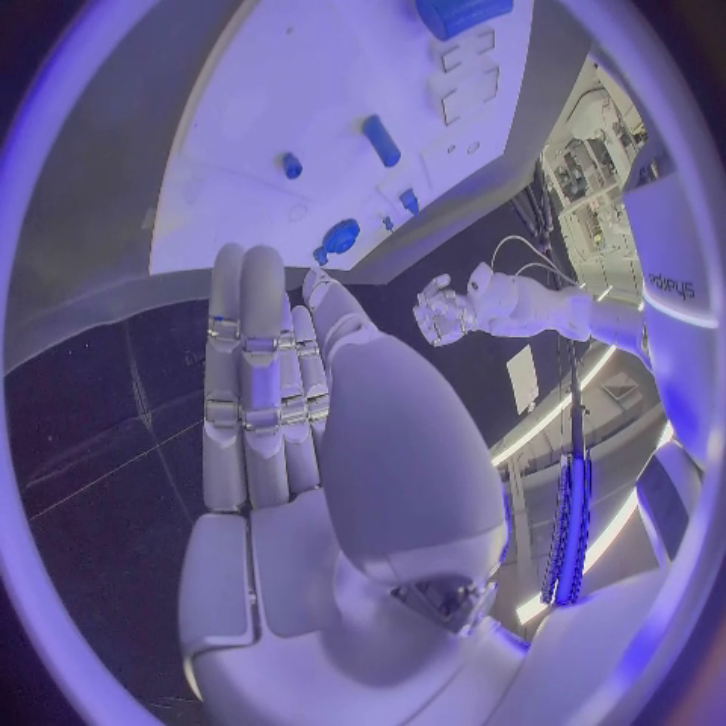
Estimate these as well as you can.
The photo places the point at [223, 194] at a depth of 13 cm.
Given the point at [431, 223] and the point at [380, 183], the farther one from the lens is the point at [431, 223].
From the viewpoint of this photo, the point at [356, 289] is 100 cm away.
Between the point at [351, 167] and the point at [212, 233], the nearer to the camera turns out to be the point at [212, 233].
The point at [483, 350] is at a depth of 98 cm.
